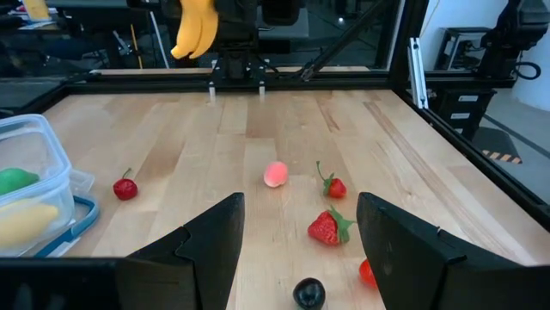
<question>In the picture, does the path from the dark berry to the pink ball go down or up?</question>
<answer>Up</answer>
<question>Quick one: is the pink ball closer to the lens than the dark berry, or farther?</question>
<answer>Farther</answer>
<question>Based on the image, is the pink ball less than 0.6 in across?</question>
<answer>No</answer>
